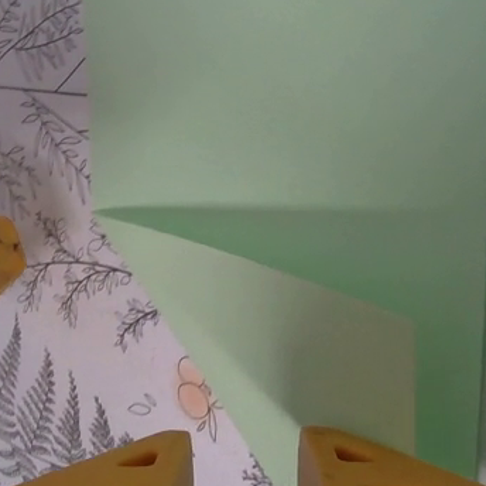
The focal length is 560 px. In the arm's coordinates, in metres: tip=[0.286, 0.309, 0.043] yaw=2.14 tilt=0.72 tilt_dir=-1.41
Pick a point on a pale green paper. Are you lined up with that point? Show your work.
Pale green paper: at (293, 71)
Going straight down, the gripper lands at: (328, 400)
Gap right in the picture ~ -0.009 m
Gap up in the picture ~ 0.065 m
Picture right, in the arm's axes = (cos(yaw), sin(yaw)) = (cos(2.14), sin(2.14)) = (-0.539, 0.842)
Picture up, in the arm's axes = (-sin(yaw), cos(yaw)) = (-0.842, -0.539)
Move = gap right * picture right + gap up * picture up = -0.009 * (-0.539, 0.842) + 0.065 * (-0.842, -0.539) = (-0.050, -0.043) m
Target = tip + move = (0.286, 0.309) + (-0.050, -0.043) = (0.236, 0.266) m
Length of the move = sqrt((-0.050)**2 + (-0.043)**2) = 0.066 m
Lined up (within 0.02 m)? 0.066 >= 0.02, so no
